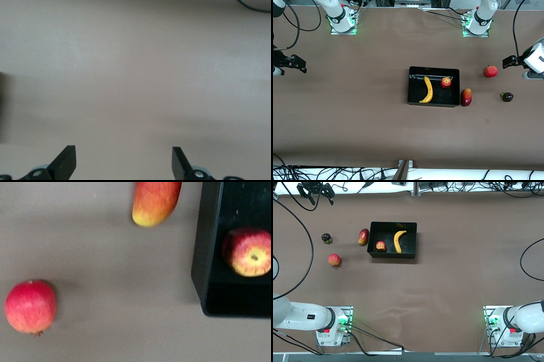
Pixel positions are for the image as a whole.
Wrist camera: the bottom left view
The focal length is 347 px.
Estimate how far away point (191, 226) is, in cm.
52.5
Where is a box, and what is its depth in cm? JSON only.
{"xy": [207, 232], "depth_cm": 45.8}
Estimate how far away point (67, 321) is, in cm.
57.6
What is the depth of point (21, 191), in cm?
51.1
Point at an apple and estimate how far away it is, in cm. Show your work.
Location: (250, 250)
Edge pixels: (249, 227), (249, 276)
Apparent size = 276 - 227 = 49 px
Actual size ≈ 6.8 cm
Depth = focal length * actual size / apparent size = 347 * 6.8 / 49 = 48.2 cm
